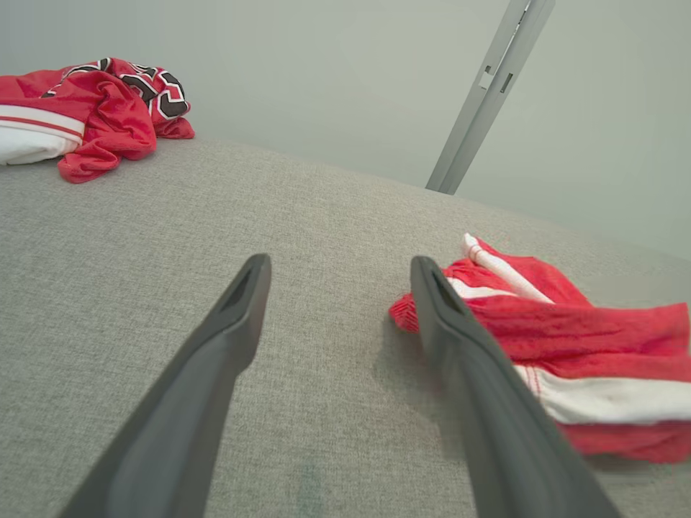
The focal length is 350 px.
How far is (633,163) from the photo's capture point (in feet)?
2.440

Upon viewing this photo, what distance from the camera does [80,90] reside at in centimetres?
27.7

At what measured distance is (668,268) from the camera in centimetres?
48.1

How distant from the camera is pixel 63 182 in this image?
0.828ft

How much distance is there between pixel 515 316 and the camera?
0.191 metres

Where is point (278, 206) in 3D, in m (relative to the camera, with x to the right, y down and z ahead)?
(-0.059, -0.047, 0.304)

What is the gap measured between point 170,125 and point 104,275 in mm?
227

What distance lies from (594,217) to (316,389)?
884 millimetres

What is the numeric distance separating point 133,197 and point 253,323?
0.233m

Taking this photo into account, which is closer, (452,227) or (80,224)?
(80,224)

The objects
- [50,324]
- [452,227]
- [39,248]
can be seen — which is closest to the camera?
[50,324]

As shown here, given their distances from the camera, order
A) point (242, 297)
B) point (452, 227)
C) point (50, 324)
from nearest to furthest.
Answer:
point (242, 297), point (50, 324), point (452, 227)

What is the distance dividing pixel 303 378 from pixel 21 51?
82.2 centimetres

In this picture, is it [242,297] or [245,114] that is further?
[245,114]

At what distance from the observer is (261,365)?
0.612ft

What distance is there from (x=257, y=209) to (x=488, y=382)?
25.2cm

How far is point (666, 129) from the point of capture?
701mm

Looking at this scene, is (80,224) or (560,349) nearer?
(560,349)

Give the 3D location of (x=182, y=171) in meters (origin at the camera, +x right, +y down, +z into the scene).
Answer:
(-0.150, -0.081, 0.309)

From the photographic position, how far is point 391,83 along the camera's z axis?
0.638 metres

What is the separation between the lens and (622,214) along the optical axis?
0.819m

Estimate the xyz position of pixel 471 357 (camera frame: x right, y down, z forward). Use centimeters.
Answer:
(2.7, 2.1, 7.6)

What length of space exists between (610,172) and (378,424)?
33.08 inches
